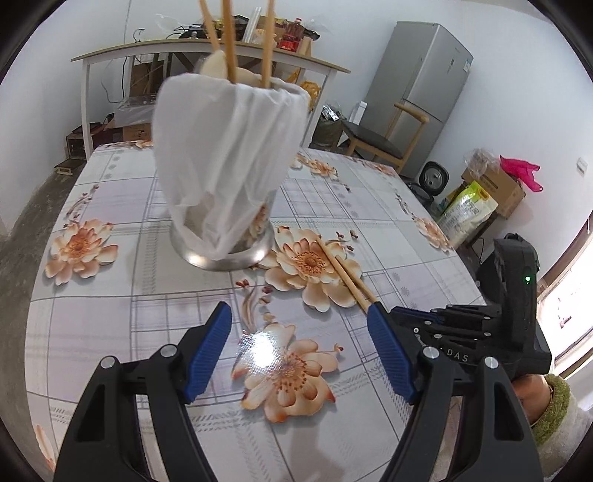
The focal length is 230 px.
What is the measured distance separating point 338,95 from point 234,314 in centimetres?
231.4

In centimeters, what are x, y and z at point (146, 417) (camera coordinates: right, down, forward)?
(-10.5, 11.7, 10.0)

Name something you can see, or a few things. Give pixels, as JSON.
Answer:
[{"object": "perforated steel holder", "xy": [228, 260]}, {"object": "wooden utensil handles", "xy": [230, 37]}]

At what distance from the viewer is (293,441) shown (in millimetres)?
121

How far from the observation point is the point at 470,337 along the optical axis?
0.14m

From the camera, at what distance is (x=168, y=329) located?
6.06 inches

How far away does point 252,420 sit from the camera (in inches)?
4.98

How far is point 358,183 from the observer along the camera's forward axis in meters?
0.44

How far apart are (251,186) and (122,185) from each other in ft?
0.80

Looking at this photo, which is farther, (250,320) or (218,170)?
(250,320)

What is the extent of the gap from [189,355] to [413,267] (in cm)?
31.6

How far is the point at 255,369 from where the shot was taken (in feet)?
0.51

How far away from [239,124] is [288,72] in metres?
1.88

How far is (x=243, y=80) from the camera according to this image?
15.4 centimetres

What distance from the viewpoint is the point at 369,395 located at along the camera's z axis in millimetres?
161

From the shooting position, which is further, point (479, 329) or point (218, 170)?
point (479, 329)

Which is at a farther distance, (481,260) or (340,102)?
(340,102)

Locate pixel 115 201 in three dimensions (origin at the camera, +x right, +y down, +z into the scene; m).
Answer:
(-0.236, -0.063, 0.222)
